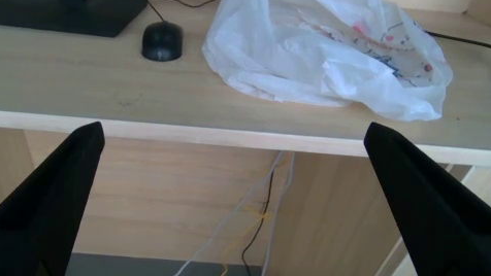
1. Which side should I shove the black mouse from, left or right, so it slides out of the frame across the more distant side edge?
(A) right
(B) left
B
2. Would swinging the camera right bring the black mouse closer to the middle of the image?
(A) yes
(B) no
B
